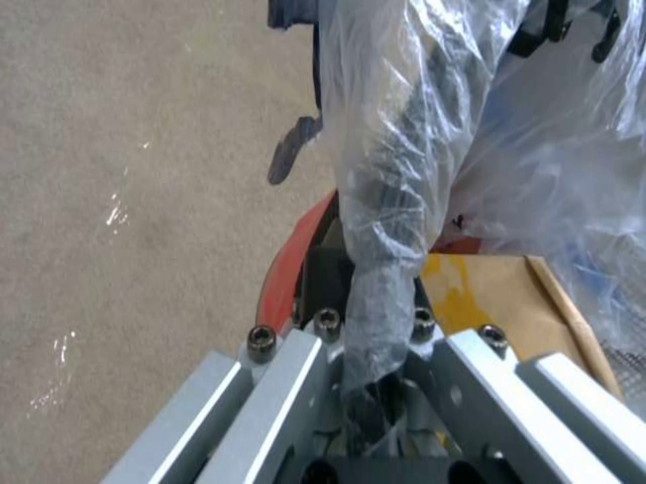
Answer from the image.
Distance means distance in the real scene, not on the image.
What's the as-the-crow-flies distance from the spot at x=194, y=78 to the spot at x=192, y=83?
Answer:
10 mm
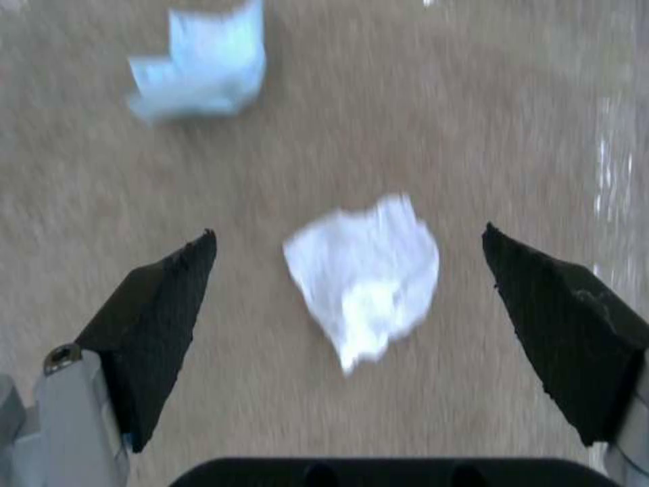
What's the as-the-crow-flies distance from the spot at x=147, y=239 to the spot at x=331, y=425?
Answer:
176 mm
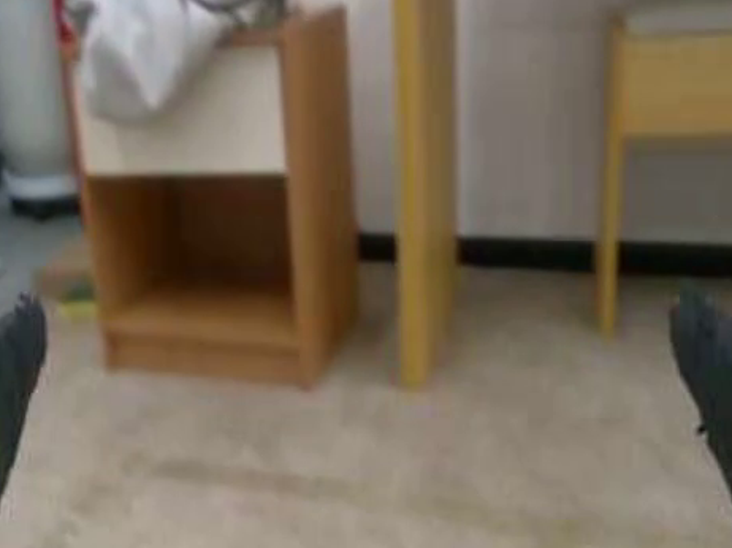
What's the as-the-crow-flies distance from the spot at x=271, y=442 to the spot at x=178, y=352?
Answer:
272 mm
